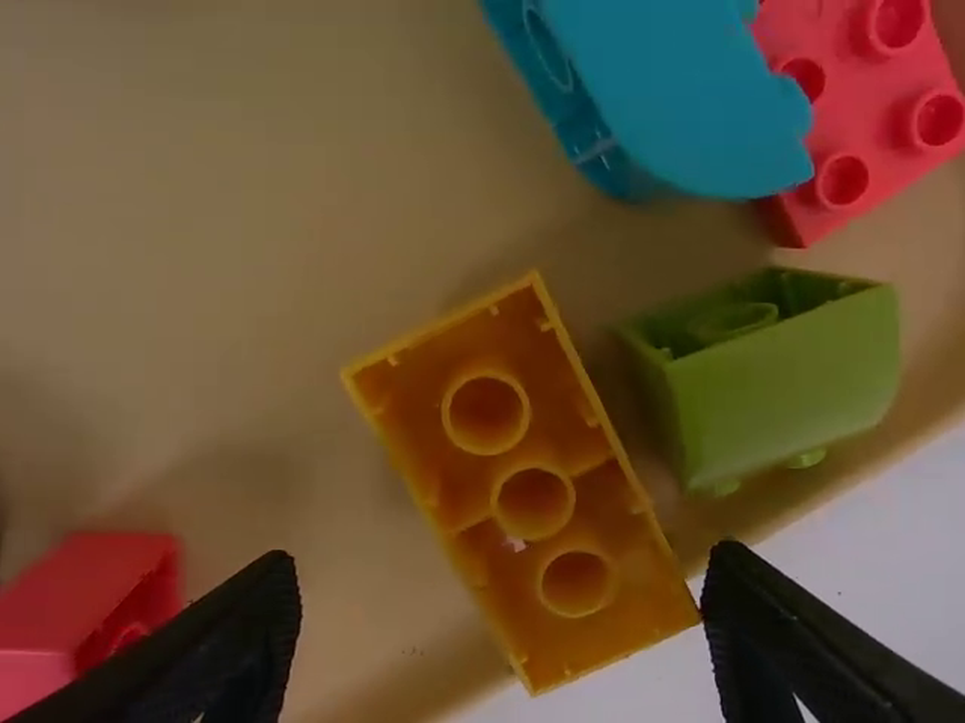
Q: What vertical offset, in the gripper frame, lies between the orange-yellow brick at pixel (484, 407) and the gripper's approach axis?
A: Up: 1.0 inches
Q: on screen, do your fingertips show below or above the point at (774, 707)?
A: Above
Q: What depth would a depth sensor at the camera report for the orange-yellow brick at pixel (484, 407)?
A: About 3.7 inches
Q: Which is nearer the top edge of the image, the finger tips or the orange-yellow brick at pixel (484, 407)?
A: The orange-yellow brick at pixel (484, 407)
